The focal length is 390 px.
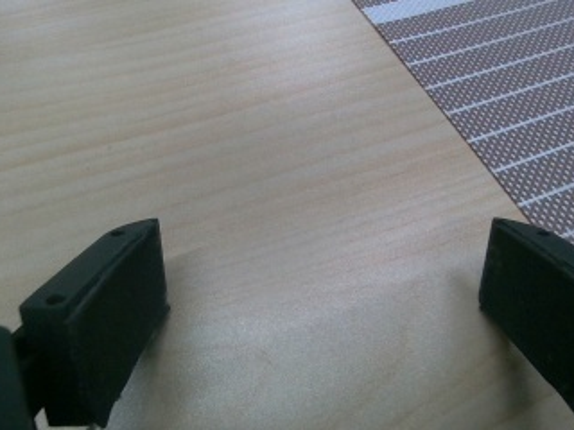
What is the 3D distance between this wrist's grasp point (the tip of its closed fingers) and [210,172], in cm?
3.9

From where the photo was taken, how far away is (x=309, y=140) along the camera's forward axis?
0.13 m

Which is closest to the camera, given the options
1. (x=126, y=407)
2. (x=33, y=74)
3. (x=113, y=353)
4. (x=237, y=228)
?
(x=113, y=353)

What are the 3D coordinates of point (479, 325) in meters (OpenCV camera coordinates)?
(0.049, 0.028, 0.098)

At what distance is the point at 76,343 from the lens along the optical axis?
5.5 centimetres

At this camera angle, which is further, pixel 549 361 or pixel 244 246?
pixel 244 246

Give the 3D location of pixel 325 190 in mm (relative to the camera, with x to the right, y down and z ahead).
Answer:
(12, -7, 117)

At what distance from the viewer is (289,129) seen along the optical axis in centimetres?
12.8

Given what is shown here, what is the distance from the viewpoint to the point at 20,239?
0.358ft

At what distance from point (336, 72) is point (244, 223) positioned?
0.07 m

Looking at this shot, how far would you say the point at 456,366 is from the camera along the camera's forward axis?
0.09 m

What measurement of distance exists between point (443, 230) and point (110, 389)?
0.09 meters

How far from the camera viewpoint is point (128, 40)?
149 mm

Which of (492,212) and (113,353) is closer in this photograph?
(113,353)

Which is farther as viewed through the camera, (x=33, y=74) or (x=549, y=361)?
(x=33, y=74)

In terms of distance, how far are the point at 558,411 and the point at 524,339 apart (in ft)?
0.09

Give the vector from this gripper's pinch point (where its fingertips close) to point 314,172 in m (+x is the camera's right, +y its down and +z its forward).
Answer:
(-0.001, -0.020, 0.007)

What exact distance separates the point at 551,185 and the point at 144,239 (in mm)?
117

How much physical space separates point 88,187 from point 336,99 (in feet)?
0.28

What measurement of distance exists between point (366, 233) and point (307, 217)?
0.057 ft

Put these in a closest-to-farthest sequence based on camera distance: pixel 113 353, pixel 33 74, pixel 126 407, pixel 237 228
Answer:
1. pixel 113 353
2. pixel 126 407
3. pixel 237 228
4. pixel 33 74

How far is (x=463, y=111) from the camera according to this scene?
132 mm

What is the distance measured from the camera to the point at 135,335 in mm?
72

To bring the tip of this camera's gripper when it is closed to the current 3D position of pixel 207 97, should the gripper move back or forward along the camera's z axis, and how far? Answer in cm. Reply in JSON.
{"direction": "forward", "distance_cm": 2.2}

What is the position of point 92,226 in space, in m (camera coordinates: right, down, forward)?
(-0.056, 0.003, 0.111)

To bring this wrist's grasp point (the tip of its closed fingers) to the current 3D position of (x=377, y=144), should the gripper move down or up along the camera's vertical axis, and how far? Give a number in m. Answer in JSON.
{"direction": "up", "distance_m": 0.030}

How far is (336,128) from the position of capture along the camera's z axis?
0.422 feet
